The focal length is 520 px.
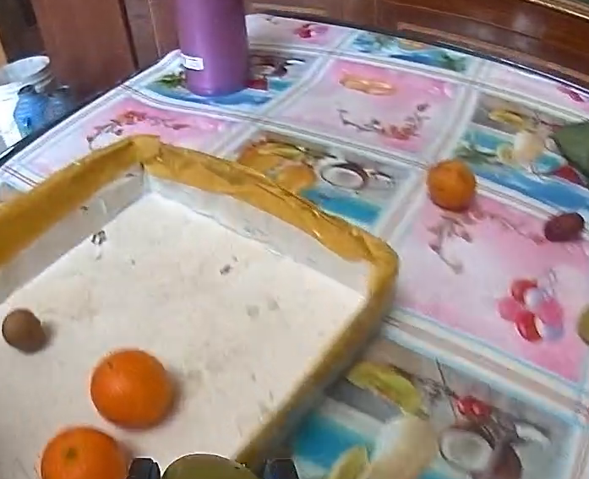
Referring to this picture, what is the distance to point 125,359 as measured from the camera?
0.20m

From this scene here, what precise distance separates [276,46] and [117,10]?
1.04 m

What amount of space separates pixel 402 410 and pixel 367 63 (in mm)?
370

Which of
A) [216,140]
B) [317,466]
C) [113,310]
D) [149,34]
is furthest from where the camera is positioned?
[149,34]

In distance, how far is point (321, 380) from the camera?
20.1cm

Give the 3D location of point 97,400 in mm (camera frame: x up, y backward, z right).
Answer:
(-67, -199, -82)

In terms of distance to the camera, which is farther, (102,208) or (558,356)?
(102,208)

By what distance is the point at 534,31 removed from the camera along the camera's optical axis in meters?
1.02

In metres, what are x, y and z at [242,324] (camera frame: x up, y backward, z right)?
(-0.042, -0.254, -0.026)

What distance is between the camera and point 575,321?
0.854 ft

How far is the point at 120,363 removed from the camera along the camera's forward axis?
20.4 cm

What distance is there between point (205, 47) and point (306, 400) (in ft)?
1.15

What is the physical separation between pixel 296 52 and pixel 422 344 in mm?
375

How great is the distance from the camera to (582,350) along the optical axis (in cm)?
24.5

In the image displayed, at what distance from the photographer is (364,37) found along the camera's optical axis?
527mm

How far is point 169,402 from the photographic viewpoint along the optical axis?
21.0cm

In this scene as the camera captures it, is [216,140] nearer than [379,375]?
No

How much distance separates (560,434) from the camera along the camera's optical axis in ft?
0.68

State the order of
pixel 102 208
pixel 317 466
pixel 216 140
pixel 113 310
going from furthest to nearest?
1. pixel 216 140
2. pixel 102 208
3. pixel 113 310
4. pixel 317 466

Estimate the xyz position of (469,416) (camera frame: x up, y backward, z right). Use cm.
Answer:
(-7.6, -21.7, 8.2)

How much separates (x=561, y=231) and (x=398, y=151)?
0.442 feet

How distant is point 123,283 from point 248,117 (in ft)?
0.67

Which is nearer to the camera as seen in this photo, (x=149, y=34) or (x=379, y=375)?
(x=379, y=375)
